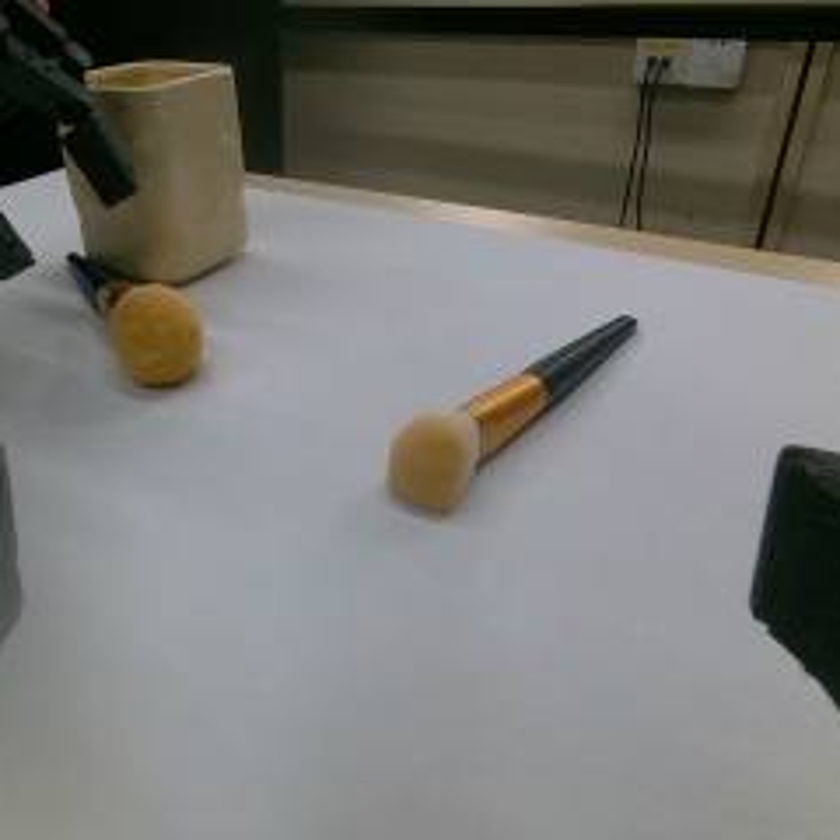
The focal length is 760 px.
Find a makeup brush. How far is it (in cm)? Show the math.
Location: (152, 313)
Edges: (108, 327), (176, 292)
Size in pixels = √((176 − 108)² + (327 − 292)²) = 76 px
Actual size ≈ 3.4 cm
Distance from the camera = focal length × actual size ÷ size in pixels = 760 × 3.4 ÷ 76 = 34.0 cm
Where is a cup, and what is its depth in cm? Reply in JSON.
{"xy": [169, 236], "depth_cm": 42.0}
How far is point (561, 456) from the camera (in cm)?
27.9
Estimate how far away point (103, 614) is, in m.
0.225
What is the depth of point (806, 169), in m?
1.285
